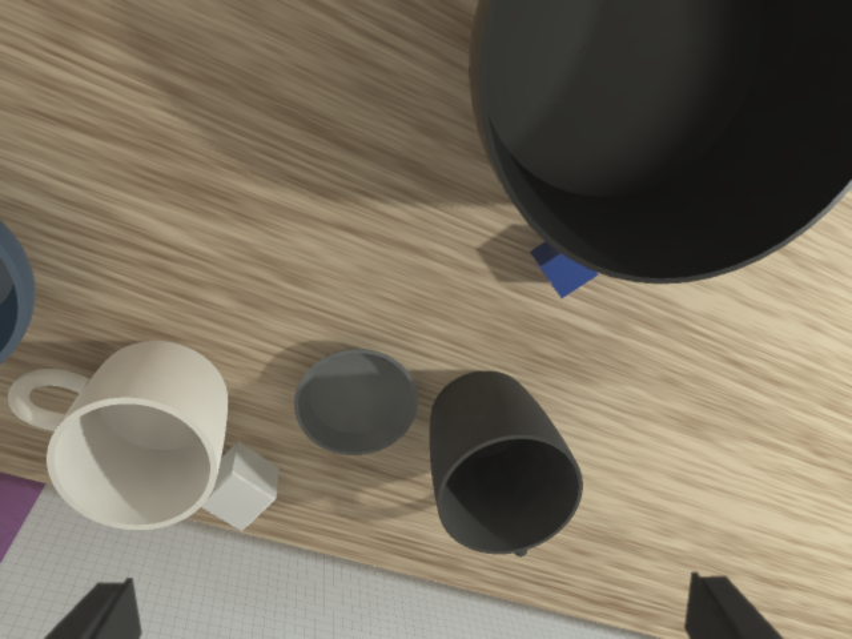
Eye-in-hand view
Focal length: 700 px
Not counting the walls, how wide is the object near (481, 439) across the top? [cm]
8.2 cm.

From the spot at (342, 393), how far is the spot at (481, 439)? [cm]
11.3 cm.

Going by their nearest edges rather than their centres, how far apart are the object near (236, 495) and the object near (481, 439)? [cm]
10.4 cm.

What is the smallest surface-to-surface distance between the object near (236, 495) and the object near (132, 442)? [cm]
1.3 cm.

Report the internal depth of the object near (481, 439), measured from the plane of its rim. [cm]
8.5 cm.

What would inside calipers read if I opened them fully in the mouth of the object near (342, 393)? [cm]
7.5 cm.

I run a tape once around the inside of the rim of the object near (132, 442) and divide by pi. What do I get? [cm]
8.2 cm.

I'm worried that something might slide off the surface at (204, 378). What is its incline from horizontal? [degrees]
87°.

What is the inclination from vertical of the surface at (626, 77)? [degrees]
90°.

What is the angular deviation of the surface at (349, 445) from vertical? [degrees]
28°.

